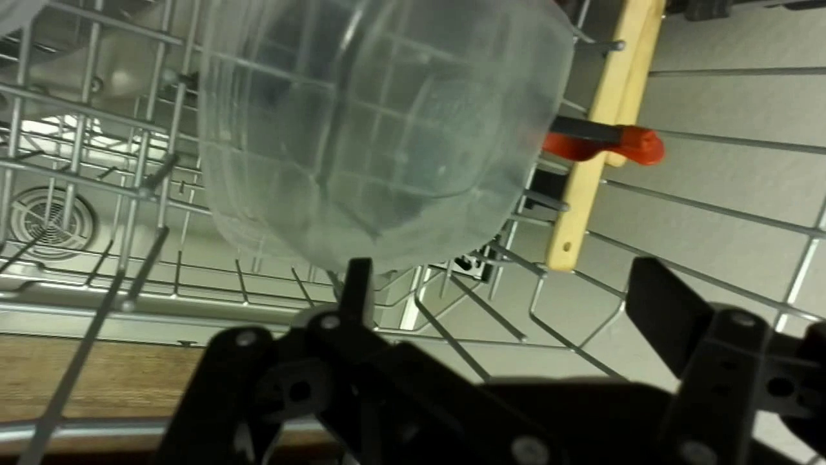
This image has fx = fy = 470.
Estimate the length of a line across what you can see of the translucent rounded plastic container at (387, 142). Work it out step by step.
True size: about 15.9 cm
Edges: (199, 136), (545, 136)
Size in pixels = 545 - 199 = 346 px
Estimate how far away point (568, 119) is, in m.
0.252
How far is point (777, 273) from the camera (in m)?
0.364
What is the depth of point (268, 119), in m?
0.186
